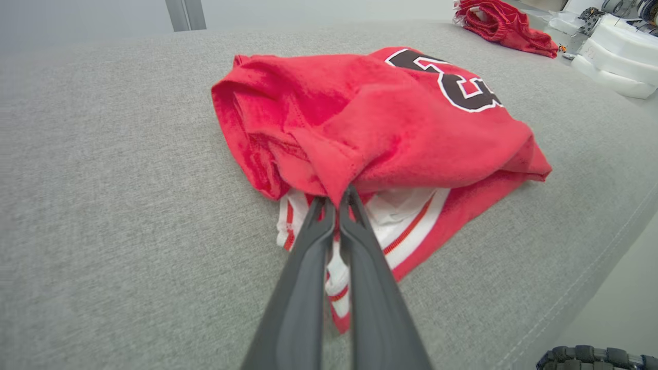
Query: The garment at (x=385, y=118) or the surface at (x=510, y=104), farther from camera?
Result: The surface at (x=510, y=104) is further away.
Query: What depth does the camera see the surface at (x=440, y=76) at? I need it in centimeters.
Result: Roughly 19.1 centimeters.
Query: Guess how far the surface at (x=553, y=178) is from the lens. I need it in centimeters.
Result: The depth is 21.3 centimeters.
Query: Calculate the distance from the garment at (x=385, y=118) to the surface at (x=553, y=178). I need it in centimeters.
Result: 19.6 centimeters or so.
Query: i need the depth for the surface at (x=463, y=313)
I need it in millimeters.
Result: 134 millimeters.
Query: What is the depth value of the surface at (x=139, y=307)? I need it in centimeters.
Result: Close to 11.0 centimeters.
